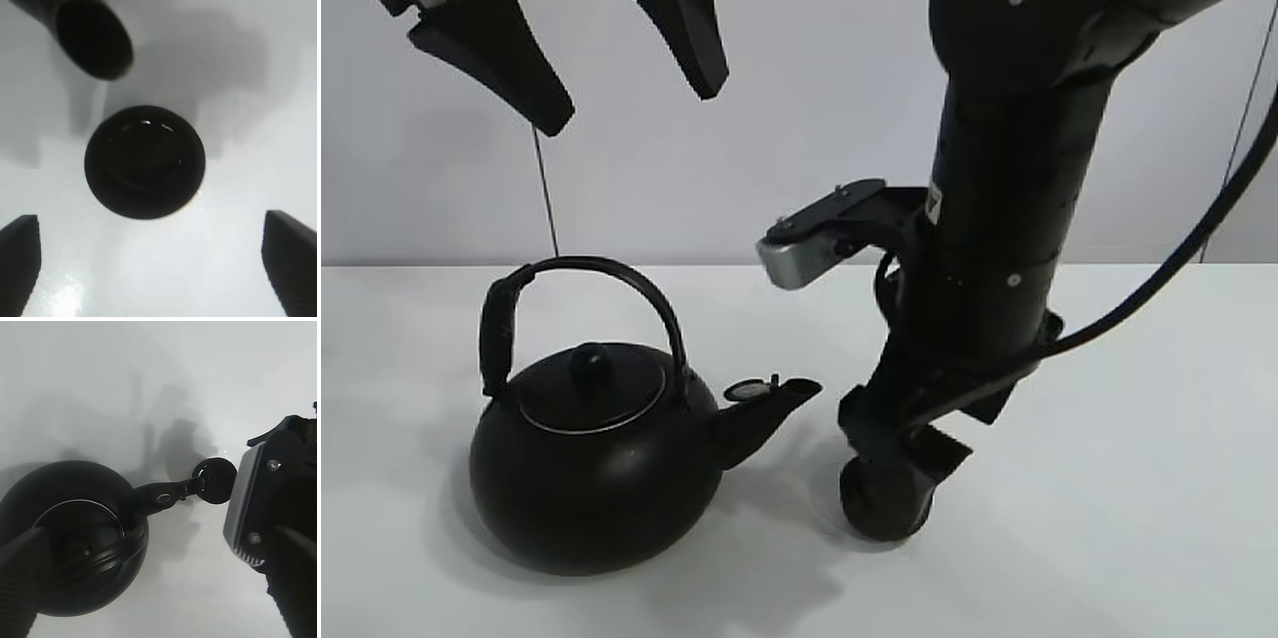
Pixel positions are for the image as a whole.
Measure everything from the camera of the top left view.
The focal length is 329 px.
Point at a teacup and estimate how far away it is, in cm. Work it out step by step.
Position in the image: (144, 162)
Edge pixels: (84, 162), (205, 162)
Size in the image = 205 − 84 = 121 px
Actual size ≈ 5.9 cm
Distance = focal length × actual size / size in the image = 329 × 5.9 / 121 = 16.0 cm
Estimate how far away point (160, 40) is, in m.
0.159
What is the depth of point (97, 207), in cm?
17.8
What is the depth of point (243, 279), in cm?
20.1
